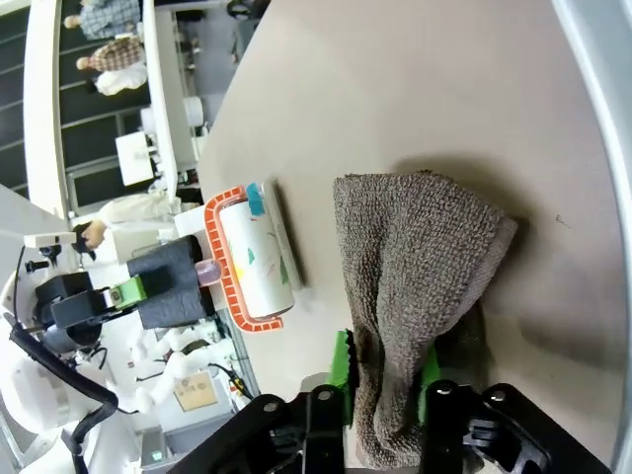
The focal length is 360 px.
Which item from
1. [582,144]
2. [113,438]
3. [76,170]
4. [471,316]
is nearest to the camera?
[582,144]

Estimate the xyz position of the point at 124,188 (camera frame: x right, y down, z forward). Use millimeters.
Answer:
(-2975, -950, 5200)

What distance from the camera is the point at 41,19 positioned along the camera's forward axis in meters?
4.064

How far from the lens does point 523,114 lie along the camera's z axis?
10.2 centimetres

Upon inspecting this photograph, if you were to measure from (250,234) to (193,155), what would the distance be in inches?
53.37

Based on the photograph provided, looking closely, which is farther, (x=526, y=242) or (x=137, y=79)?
(x=137, y=79)

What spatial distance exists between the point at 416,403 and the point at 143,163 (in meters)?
4.810

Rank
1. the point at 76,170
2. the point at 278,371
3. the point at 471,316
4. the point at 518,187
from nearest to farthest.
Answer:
1. the point at 518,187
2. the point at 471,316
3. the point at 278,371
4. the point at 76,170

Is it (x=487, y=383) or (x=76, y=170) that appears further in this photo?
(x=76, y=170)

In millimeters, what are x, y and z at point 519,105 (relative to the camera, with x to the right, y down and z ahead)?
(72, -49, 103)

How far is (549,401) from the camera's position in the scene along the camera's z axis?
0.115 m

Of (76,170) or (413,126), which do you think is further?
(76,170)

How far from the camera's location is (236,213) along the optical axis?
0.942 ft

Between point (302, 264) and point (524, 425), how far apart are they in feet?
0.854

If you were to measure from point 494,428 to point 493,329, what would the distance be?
0.215ft

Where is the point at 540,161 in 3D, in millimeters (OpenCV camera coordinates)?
(77, -29, 102)

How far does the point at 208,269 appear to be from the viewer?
0.999ft

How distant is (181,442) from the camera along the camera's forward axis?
4.854 metres

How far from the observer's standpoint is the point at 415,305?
11.4cm

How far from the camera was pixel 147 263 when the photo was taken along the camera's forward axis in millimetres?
320

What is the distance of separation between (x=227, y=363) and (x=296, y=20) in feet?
6.499

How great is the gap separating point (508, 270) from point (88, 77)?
6.164 metres

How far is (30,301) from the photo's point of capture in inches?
12.40
